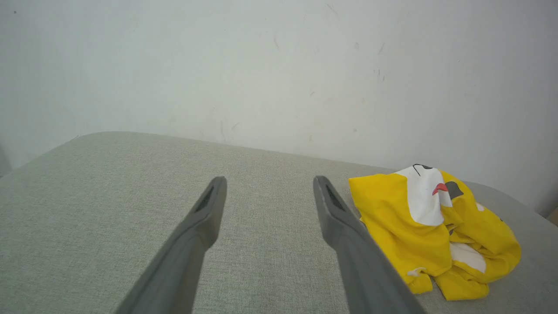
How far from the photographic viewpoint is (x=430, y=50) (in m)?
0.546

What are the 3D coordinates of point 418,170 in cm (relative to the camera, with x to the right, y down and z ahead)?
(19.3, 2.5, 29.4)

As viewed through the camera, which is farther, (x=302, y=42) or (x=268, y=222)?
(x=302, y=42)

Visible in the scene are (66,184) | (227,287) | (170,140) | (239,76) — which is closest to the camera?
(227,287)

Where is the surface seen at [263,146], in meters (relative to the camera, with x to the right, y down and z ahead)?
(-0.042, -0.015, 0.663)

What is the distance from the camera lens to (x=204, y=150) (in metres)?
0.439

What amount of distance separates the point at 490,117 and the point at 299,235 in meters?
0.748

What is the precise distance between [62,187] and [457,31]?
0.862 m

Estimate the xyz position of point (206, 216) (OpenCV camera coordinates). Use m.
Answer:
(-0.025, 0.023, 0.078)

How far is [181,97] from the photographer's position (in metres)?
0.593

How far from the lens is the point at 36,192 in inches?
10.60

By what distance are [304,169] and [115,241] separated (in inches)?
12.02

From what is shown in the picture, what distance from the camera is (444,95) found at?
1.963ft

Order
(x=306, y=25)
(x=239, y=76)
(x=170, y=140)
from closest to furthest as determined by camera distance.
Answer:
(x=170, y=140), (x=306, y=25), (x=239, y=76)

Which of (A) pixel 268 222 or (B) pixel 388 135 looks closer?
(A) pixel 268 222

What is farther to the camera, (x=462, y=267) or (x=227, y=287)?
(x=462, y=267)

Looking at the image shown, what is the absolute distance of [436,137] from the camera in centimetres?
65.7

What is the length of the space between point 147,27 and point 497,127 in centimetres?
103.5

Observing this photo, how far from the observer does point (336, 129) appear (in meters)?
0.641

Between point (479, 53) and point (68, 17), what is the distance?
1.048 meters

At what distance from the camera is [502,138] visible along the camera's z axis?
66.2cm

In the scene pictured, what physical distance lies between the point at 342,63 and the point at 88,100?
70.4 cm

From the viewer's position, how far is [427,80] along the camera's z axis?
0.580 meters
